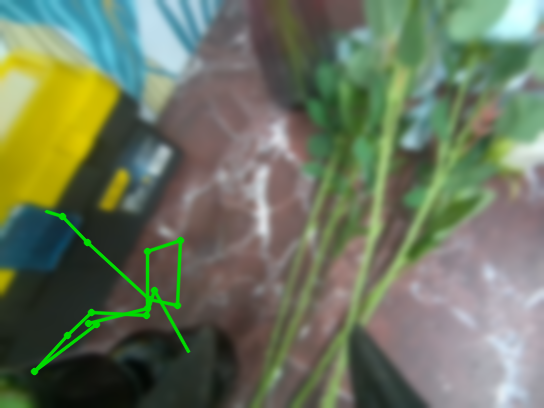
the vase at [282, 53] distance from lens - 25.5 centimeters.
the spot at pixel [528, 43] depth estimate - 17.9 centimeters.
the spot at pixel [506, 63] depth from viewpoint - 19.2 centimeters.
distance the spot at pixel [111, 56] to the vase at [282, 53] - 32.8 centimeters.
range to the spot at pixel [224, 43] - 43.7 centimeters.
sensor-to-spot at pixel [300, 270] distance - 27.0 centimeters.
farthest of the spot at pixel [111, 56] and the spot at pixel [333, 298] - The spot at pixel [111, 56].
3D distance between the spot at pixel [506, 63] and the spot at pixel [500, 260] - 16.5 centimeters.
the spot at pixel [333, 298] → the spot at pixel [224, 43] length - 45.5 centimeters.
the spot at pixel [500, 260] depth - 20.3 centimeters.
